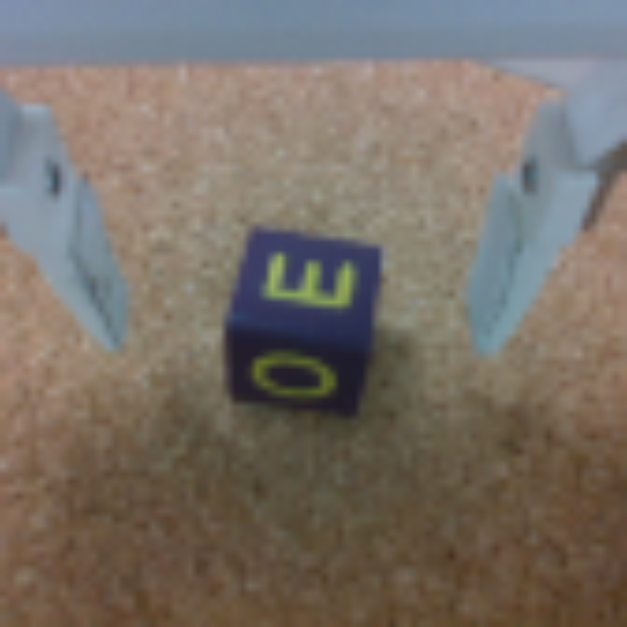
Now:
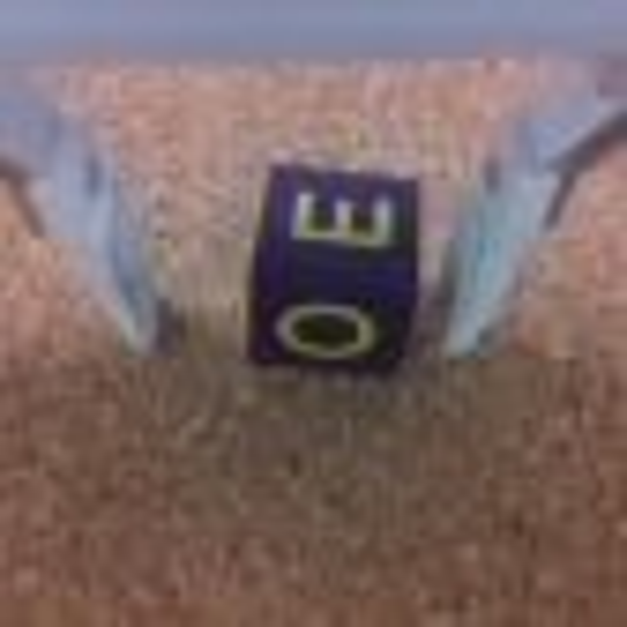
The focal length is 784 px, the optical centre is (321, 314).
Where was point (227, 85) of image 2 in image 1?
[231, 137]
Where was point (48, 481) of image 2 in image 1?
[47, 493]
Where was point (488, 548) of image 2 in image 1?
[422, 575]
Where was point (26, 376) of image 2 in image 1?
[33, 400]
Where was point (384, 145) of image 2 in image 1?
[368, 199]
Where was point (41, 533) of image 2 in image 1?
[37, 539]
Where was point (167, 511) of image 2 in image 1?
[146, 526]
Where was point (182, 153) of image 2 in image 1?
[185, 199]
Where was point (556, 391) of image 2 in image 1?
[498, 437]
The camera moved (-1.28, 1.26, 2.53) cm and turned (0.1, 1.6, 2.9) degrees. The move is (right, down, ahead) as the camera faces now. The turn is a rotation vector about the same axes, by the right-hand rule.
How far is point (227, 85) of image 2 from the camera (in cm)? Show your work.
Match in image 1: (231, 137)
Lens distortion: small
Corrected for the turn = (231, 137) rotated by (-0.1, -1.6, -2.9) degrees = (200, 143)
Shift in y = 143 - 85 = 58 px
Pixels from centre = 143 - 314 = -171 px
Depth = (focal length * move down - pixels from centre * move ahead) / shift = (784 * 1.26 - (-171) * 2.53) / 58 = (987.84 - (-432.63)) / 58 = 1420.47 / 58 = 24.5 cm
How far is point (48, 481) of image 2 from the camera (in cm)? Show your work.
Match in image 1: (47, 493)
Lens distortion: small
Corrected for the turn = (47, 493) rotated by (-0.1, -1.6, -2.9) degrees = (32, 511)
Shift in y = 511 - 481 = 30 px
Pixels from centre = 511 - 314 = 197 px
Depth = (focal length * move down - pixels from centre * move ahead) / shift = (784 * 1.26 - 197 * 2.53) / 30 = (987.84 - 498.41) / 30 = 489.43 / 30 = 16.3 cm
